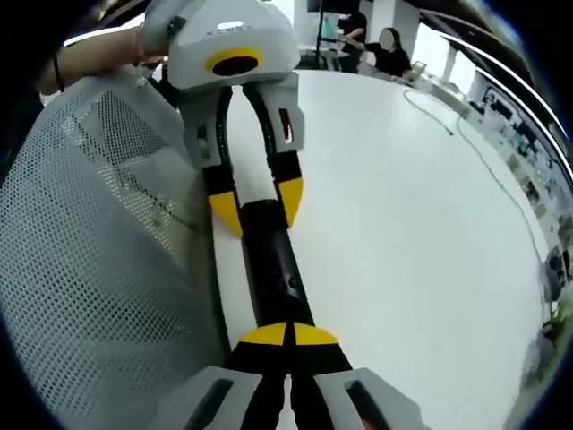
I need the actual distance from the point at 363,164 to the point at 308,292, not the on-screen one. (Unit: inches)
7.3 inches.
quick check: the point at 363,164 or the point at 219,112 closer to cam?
The point at 219,112.
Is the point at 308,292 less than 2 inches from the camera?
Nope.
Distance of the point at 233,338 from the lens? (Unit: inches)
5.1 inches.
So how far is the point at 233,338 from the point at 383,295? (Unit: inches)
5.3 inches.
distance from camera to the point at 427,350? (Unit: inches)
4.5 inches.
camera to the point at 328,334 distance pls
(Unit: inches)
3.3 inches.
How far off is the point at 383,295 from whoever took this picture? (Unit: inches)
5.8 inches.
